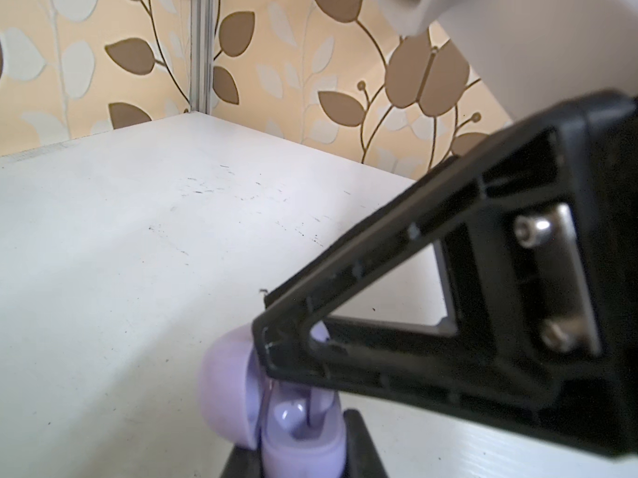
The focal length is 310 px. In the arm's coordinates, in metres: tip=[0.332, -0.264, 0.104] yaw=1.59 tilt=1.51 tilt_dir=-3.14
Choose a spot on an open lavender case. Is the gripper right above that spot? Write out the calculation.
Open lavender case: at (231, 395)
Where the gripper would land: (303, 429)
Gap right in the image: about -0.021 m
Gap up in the image: about -0.009 m (measured in the arm's xy plane; from this camera angle, the point appears above the landing spot)
Image right, in the arm's axes = (cos(yaw), sin(yaw)) = (cos(1.59), sin(1.59)) = (-0.019, 1.000)
Image up, in the arm's axes = (-sin(yaw), cos(yaw)) = (-1.000, -0.019)
Move = gap right * image right + gap up * image up = -0.021 * (-0.019, 1.000) + (-0.009) * (-1.000, -0.019) = (0.009, -0.021) m
Target = tip + move = (0.332, -0.264) + (0.009, -0.021) = (0.341, -0.285) m
Length of the move = sqrt(0.009^2 + (-0.021)^2) = 0.023 m
Lined up (within 0.02 m)? 0.023 >= 0.02, so no
